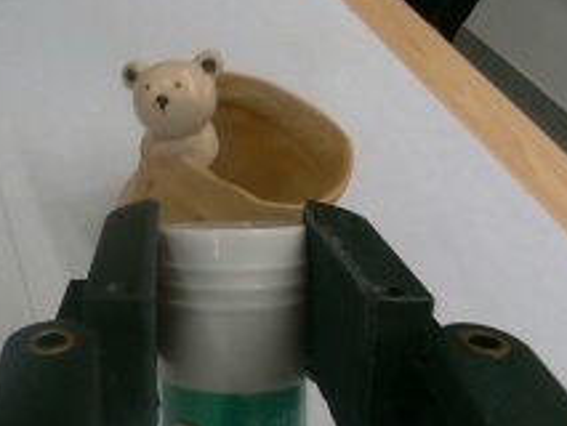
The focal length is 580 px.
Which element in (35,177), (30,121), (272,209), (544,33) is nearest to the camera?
(272,209)

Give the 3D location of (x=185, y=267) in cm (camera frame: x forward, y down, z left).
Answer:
(8.8, 0.8, 1.5)

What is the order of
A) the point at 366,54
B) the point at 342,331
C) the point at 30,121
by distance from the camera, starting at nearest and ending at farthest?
the point at 342,331 < the point at 30,121 < the point at 366,54

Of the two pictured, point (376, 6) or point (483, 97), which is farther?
point (376, 6)

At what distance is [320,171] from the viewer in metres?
0.24

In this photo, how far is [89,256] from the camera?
244 millimetres

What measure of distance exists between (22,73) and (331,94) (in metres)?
0.19

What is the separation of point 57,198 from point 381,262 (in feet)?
0.70

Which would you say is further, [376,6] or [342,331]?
[376,6]

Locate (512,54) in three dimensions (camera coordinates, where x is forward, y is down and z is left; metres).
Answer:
(1.764, -0.446, -0.631)

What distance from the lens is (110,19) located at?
0.36m

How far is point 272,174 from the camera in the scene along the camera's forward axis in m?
0.26

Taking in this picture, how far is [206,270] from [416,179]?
0.926 feet

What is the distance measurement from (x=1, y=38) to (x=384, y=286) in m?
0.32

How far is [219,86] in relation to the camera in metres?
0.24

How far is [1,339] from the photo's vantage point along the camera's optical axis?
0.21 metres

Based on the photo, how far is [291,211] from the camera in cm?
19.8

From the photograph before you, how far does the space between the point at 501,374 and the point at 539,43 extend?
1821mm

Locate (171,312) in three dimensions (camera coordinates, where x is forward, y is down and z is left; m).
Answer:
(0.088, 0.015, 0.017)

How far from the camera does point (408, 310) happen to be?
0.07 metres

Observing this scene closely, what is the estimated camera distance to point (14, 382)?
0.189 feet

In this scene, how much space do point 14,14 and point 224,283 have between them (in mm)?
325
